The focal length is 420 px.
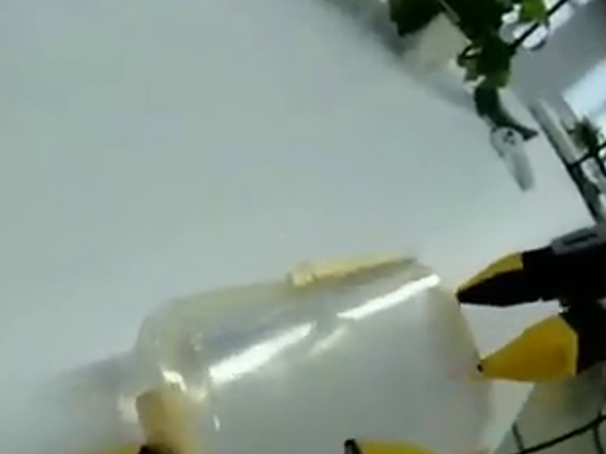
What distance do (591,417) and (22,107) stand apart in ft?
13.30

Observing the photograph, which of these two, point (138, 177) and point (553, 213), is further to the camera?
point (553, 213)

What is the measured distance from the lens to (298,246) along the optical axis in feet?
0.91

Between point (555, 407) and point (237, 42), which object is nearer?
point (237, 42)

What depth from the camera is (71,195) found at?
0.19 m

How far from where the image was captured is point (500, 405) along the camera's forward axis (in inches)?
13.65

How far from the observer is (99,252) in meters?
0.19

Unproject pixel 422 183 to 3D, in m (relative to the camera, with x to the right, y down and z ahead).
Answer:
(0.133, -0.049, 0.451)

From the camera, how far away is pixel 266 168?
30.0 cm

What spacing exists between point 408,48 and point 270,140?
469 mm

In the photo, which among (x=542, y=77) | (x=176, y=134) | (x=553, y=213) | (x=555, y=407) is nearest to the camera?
(x=176, y=134)

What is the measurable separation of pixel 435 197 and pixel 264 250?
0.881 ft

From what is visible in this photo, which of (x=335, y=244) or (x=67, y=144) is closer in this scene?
(x=67, y=144)

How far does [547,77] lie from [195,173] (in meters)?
5.32

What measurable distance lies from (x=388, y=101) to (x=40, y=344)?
0.49 meters

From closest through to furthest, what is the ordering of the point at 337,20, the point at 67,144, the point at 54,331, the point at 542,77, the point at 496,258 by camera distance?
the point at 54,331, the point at 67,144, the point at 496,258, the point at 337,20, the point at 542,77

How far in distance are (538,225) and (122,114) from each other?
2.483ft

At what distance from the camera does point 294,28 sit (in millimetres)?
472

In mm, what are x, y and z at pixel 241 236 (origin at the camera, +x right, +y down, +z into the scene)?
(-38, 6, 252)

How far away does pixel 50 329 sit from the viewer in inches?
6.11

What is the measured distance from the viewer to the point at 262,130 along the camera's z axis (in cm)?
32.0

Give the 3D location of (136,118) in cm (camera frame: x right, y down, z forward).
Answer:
(-10.5, -7.1, 24.8)

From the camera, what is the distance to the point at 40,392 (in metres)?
0.14
